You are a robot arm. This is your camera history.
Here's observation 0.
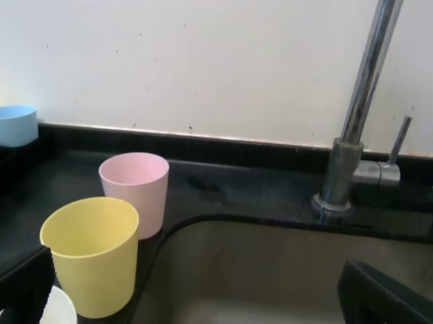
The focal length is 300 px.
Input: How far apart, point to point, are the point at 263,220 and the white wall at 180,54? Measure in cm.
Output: About 27.9 cm
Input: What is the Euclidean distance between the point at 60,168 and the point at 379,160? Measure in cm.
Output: About 52.0 cm
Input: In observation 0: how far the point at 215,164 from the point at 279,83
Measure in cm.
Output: About 16.8 cm
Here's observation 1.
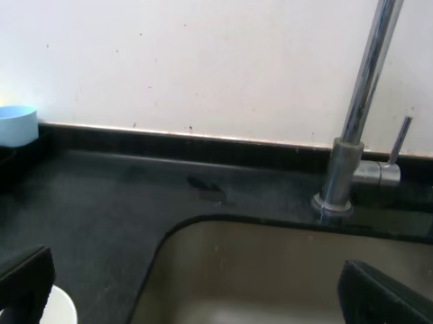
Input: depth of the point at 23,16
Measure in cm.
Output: About 44.8 cm
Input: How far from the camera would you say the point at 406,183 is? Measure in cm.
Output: About 49.8 cm
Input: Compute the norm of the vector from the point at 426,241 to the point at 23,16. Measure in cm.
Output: About 66.2 cm
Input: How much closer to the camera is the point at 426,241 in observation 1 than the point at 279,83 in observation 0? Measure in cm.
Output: 8.2 cm
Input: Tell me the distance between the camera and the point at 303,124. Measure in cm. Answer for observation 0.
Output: About 49.1 cm
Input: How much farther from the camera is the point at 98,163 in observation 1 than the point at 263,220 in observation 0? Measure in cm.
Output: 11.0 cm
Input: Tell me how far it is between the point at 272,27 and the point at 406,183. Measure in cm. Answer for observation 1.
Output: About 32.9 cm
